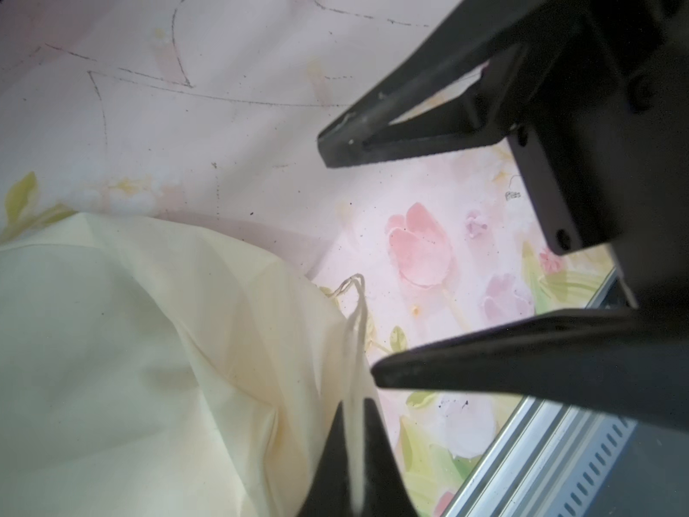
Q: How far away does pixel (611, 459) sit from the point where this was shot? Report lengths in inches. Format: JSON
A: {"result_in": 11.0}
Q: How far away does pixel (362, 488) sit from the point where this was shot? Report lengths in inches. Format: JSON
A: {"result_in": 2.5}
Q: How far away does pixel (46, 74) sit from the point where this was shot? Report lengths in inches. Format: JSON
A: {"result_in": 7.1}
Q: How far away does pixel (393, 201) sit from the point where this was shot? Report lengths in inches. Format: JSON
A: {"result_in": 9.2}
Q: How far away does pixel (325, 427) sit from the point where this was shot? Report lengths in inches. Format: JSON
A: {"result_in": 5.0}
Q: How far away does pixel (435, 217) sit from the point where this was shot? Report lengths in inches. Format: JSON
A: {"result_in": 9.5}
